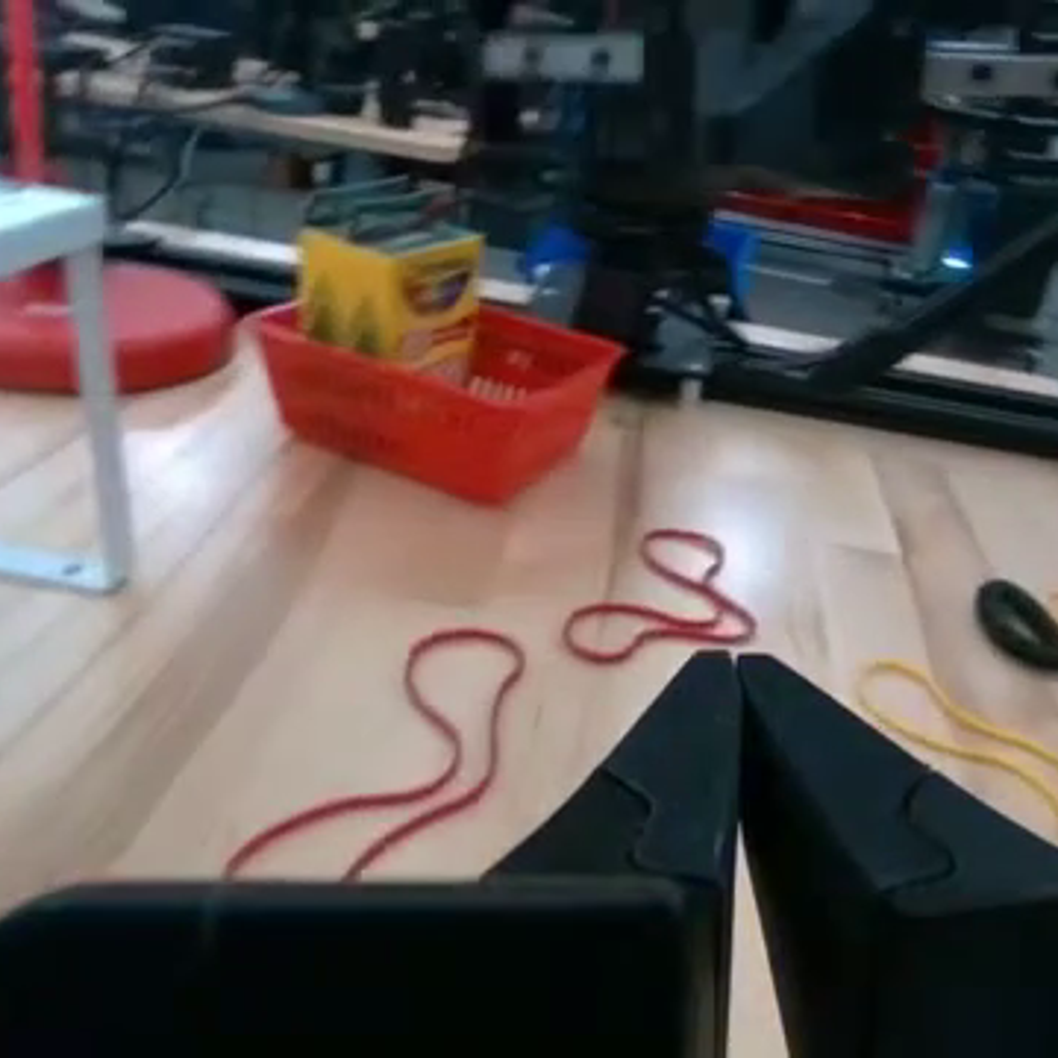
[request] In three-dimensional space, how far apart are the red basket at (x=471, y=436) and the yellow-and-green crayon box at (x=386, y=295)? Tell me briefly.
[reply] About 0.077 m apart.
[request] How much jaw opening does the yellow-and-green crayon box at (x=386, y=295) require? Tell me briefly.
[reply] The yellow-and-green crayon box at (x=386, y=295): about 0.051 m.
[request] Sanity check: how long is the yellow-and-green crayon box at (x=386, y=295) really? Tell me briefly.
[reply] About 0.085 m, I think.
